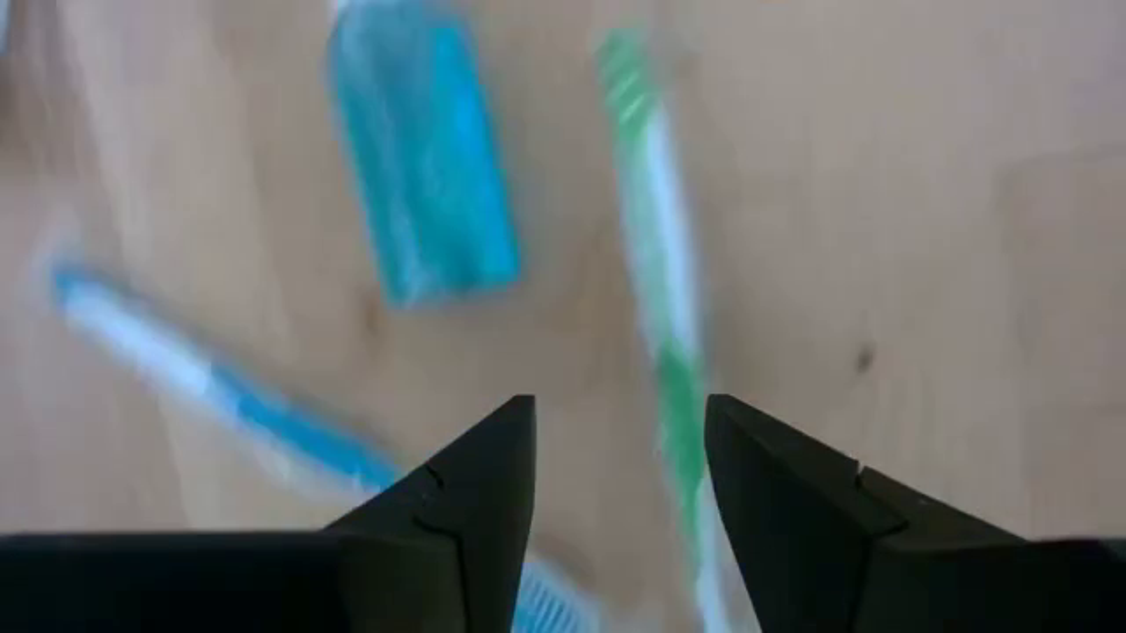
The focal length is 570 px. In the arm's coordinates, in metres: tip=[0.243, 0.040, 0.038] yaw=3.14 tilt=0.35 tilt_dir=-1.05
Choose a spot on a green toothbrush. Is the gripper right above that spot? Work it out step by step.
Green toothbrush: pixel (660, 317)
Spot straight below the gripper: (633, 379)
Gap right in the picture ≈ 0.007 m
Gap up in the picture ≈ 0.017 m
Picture right, in the arm's axes = (cos(yaw), sin(yaw)) = (cos(3.14), sin(3.14)) = (-1.000, 0.002)
Picture up, in the arm's axes = (-sin(yaw), cos(yaw)) = (-0.002, -1.000)
Move = gap right × picture right + gap up × picture up = 0.007 × (-1.000, 0.002) + 0.017 × (-0.002, -1.000) = (-0.007, -0.017) m
Goal = tip + move = (0.243, 0.040) + (-0.007, -0.017) = (0.236, 0.023) m
Length of the move = √((-0.007)² + (-0.017)²) = 0.018 m
Lined up (within 0.02 m)? 0.018 < 0.02, so yes
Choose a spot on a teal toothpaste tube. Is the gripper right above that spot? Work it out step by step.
Teal toothpaste tube: pixel (424, 157)
Spot straight below the gripper: (633, 379)
Gap right in the picture ≈ -0.049 m
Gap up in the picture ≈ 0.056 m
Picture right, in the arm's axes = (cos(yaw), sin(yaw)) = (cos(3.14), sin(3.14)) = (-1.000, 0.002)
Picture up, in the arm's axes = (-sin(yaw), cos(yaw)) = (-0.002, -1.000)
Move = gap right × picture right + gap up × picture up = -0.049 × (-1.000, 0.002) + 0.056 × (-0.002, -1.000) = (0.049, -0.056) m
Goal = tip + move = (0.243, 0.040) + (0.049, -0.056) = (0.292, -0.016) m
Length of the move = √(0.049² + (-0.056)²) = 0.074 m
Lined up (within 0.02 m)? 0.074 ≥ 0.02, so no
